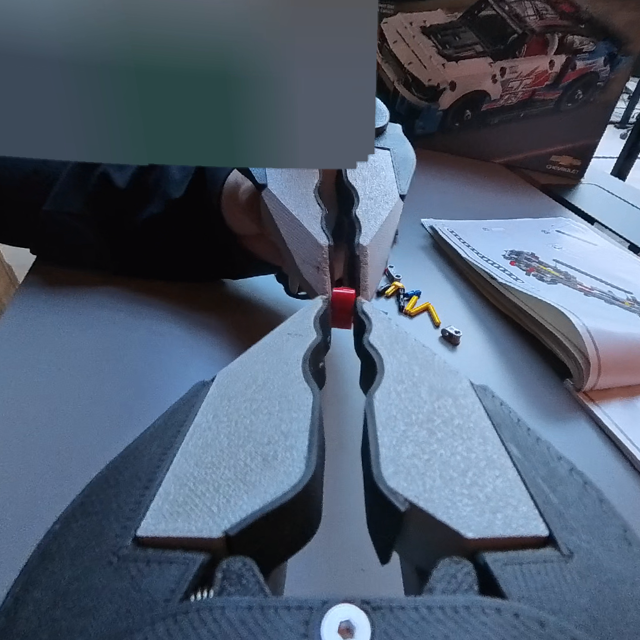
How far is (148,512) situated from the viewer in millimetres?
67

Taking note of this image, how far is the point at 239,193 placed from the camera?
264mm

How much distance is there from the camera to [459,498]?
2.64 inches

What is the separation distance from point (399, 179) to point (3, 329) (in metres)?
0.270

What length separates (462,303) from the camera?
34.7 cm

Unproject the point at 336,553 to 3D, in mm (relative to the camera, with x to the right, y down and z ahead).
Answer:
(8, 105, 181)

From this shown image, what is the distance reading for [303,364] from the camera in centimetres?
10.1

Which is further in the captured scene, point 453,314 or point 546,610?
point 453,314

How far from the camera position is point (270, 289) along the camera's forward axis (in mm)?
345

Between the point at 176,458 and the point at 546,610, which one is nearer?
the point at 546,610

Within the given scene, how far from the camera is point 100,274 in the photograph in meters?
0.349

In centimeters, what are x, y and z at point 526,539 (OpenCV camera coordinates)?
(3.2, 3.4, 6.1)

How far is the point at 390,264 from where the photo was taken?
0.372 meters

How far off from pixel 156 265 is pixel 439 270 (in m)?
0.243

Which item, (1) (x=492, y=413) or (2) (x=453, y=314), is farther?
(2) (x=453, y=314)

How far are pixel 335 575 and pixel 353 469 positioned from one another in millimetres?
52

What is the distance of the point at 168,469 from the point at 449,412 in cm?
5.5
